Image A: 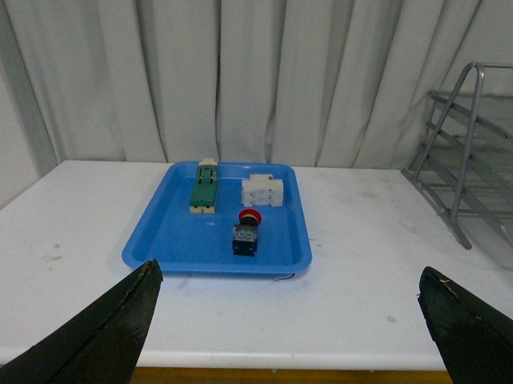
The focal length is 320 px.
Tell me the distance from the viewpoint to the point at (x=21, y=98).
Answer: 63.0 cm
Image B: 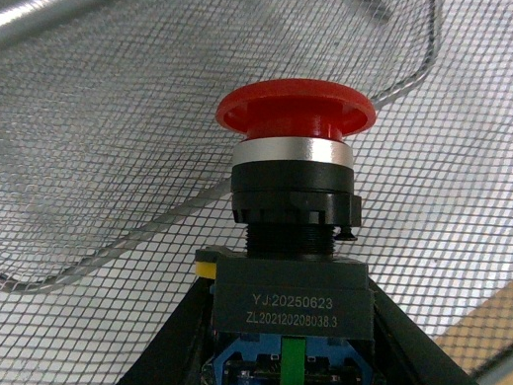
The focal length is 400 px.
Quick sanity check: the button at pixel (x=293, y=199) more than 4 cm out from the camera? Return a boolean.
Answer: True
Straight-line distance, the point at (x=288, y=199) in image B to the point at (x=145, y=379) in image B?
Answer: 4.1 cm
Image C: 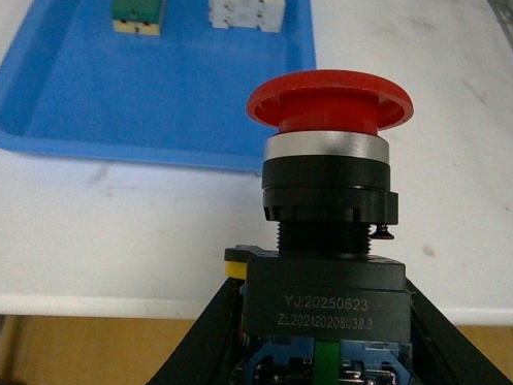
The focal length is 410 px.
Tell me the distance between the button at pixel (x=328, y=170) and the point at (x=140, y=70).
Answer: 35.5 cm
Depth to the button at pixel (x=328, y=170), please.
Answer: 7.5 cm
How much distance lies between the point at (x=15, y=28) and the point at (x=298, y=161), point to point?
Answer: 43.3 cm
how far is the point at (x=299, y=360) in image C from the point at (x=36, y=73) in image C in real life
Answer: 37.0 cm
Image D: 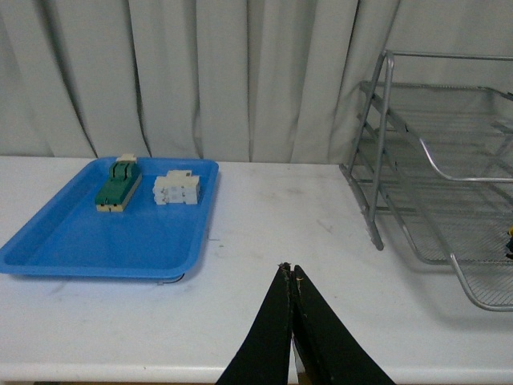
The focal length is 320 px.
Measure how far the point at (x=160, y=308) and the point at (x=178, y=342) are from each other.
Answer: 5.4 cm
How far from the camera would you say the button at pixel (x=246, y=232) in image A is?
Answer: 48.1 cm
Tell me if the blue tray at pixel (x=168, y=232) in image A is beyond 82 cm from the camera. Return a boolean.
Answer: False
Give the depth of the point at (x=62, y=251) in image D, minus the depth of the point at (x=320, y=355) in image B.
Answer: 38.9 cm
